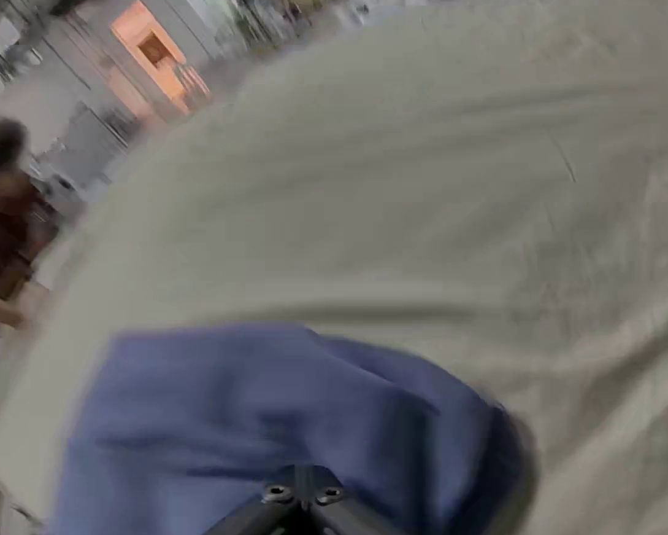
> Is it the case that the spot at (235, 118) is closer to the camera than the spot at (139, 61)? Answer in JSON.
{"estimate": true}
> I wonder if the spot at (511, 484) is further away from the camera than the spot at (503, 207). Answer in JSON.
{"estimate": false}
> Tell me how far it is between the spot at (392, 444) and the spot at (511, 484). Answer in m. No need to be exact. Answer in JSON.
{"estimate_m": 0.05}
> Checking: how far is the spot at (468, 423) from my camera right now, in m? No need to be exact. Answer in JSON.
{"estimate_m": 0.11}
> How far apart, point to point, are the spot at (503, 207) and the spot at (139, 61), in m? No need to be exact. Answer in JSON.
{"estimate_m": 8.08}
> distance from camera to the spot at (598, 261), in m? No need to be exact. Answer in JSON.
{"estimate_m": 0.15}
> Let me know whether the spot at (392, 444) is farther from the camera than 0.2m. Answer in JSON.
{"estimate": false}
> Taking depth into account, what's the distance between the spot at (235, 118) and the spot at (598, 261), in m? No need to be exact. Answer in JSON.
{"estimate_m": 0.61}
